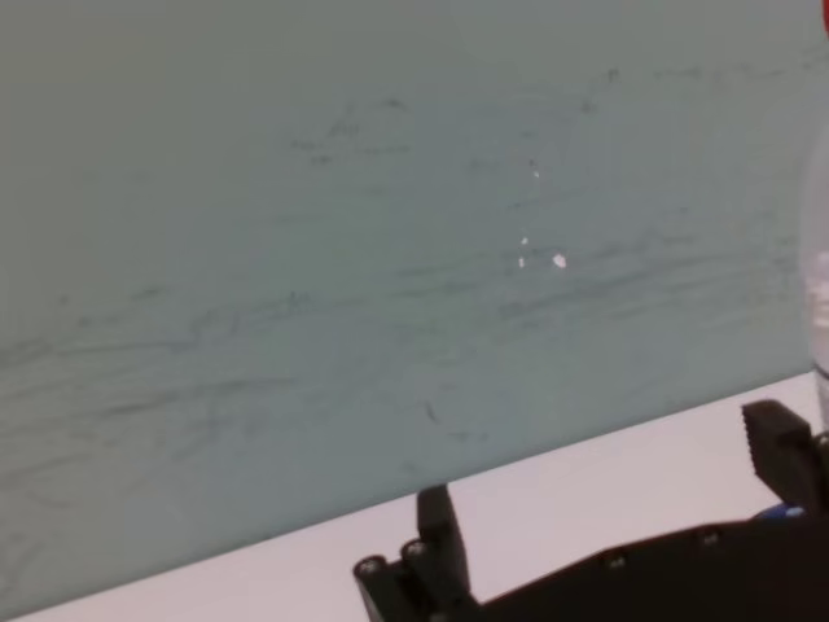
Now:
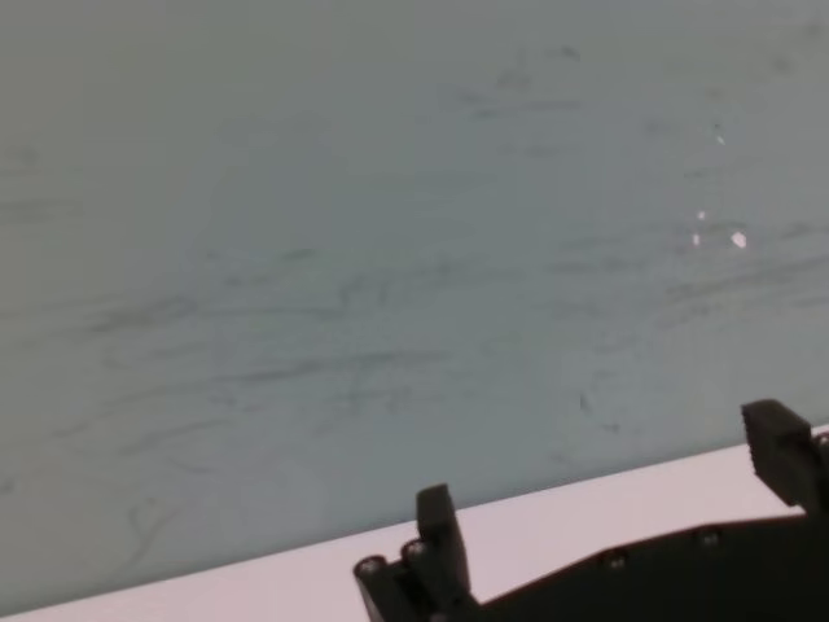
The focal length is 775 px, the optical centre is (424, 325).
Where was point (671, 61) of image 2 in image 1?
[486, 106]
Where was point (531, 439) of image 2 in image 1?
[386, 452]
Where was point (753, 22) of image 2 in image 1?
[556, 69]
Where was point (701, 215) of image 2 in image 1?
[524, 241]
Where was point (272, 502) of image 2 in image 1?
[138, 529]
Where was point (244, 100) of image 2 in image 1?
[87, 153]
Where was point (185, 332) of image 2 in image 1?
[42, 372]
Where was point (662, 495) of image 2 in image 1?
[501, 494]
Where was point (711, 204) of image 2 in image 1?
[533, 230]
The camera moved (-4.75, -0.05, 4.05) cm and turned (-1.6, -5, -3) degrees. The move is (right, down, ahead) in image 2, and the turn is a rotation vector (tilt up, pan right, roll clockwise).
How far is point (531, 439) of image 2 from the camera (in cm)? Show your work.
Same point in image 1: (386, 452)
Lens distortion: small
With the camera's turn undone = (386, 452) rotated by (1.6, 5, 3) degrees = (448, 429)
Parallax in x = 448 - 531 = -83 px
Pixels from centre = 448 - 424 = 24 px
Depth = (focal length * move right - pixels from centre * move ahead) / parallax = (775 * (-4.75) - 24 * 4.05) / (-83) = (-3681.25 - 97.2) / (-83) = -3778.45 / (-83) = 45.5 cm
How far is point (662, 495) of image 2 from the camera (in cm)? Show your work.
Same point in image 1: (501, 494)
Lens distortion: small
With the camera's turn undone = (501, 494) rotated by (1.6, 5, 3) degrees = (561, 479)
Parallax in x = 561 - 662 = -101 px
Pixels from centre = 561 - 424 = 137 px
Depth = (focal length * move right - pixels from centre * move ahead) / parallax = (775 * (-4.75) - 137 * 4.05) / (-101) = (-3681.25 - 554.85) / (-101) = -4236.1 / (-101) = 41.9 cm
